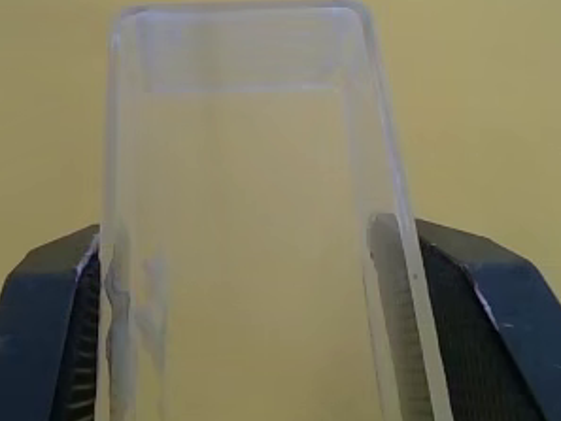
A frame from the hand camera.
Seen from the camera, which is farther off, the point at (23, 403) or the point at (437, 284)?
=> The point at (437, 284)
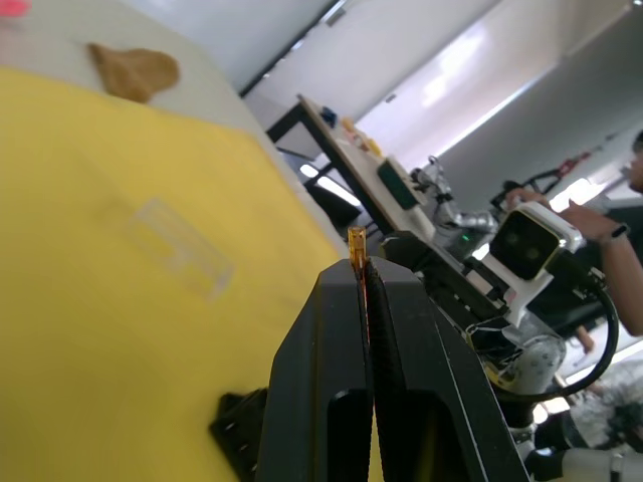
Seen from the camera, which is farther off, the point at (606, 261) or the point at (265, 158)?
=> The point at (606, 261)
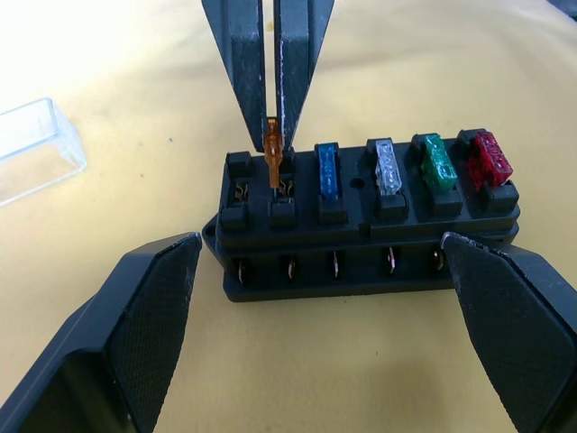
Seen from the camera, which is farther off, the point at (341, 405) or the point at (175, 137)?
=> The point at (175, 137)
